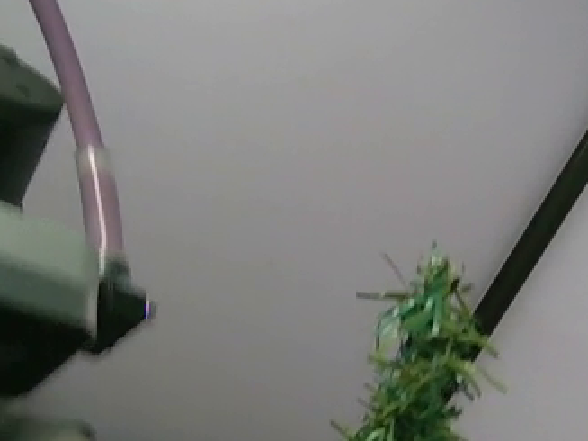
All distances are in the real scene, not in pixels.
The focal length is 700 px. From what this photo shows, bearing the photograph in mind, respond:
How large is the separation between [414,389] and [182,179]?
2.186 ft

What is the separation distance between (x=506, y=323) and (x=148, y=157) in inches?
21.98

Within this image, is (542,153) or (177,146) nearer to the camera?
(177,146)

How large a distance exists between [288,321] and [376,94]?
0.313 m

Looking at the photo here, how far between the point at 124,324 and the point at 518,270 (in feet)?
3.028

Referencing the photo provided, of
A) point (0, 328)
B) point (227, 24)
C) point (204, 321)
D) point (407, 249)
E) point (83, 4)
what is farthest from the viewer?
point (407, 249)

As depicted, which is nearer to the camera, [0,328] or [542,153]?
[0,328]

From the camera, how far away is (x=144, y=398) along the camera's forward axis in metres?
0.907

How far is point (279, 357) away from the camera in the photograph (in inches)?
37.45

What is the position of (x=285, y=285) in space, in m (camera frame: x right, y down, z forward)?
(-0.011, 0.086, 0.917)

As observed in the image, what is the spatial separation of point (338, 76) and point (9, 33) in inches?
13.91

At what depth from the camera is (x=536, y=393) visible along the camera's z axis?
90.6 cm

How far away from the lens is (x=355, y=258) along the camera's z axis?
0.936 metres

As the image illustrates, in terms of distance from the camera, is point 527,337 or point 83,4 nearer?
point 83,4

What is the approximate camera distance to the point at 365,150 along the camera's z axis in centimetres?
88.8

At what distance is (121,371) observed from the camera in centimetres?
88.2

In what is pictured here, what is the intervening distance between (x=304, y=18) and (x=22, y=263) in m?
0.711

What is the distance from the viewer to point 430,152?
91.9cm

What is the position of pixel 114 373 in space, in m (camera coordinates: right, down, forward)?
(-0.227, 0.194, 0.881)

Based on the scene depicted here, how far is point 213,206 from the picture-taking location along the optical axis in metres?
0.849

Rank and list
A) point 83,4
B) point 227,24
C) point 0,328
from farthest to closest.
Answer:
point 227,24
point 83,4
point 0,328

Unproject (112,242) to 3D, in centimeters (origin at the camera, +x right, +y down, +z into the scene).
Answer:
(-4.3, 0.6, 17.0)

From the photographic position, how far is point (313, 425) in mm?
1013
